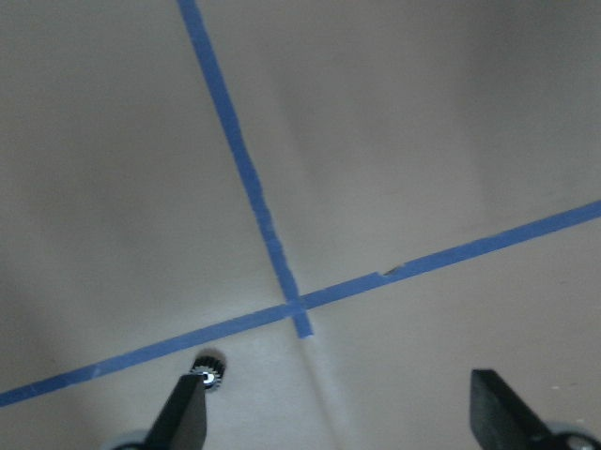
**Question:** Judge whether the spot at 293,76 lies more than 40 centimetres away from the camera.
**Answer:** No

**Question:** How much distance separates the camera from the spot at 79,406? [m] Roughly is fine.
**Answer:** 0.29 metres

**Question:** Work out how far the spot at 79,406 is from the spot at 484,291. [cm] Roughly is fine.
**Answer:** 28 centimetres

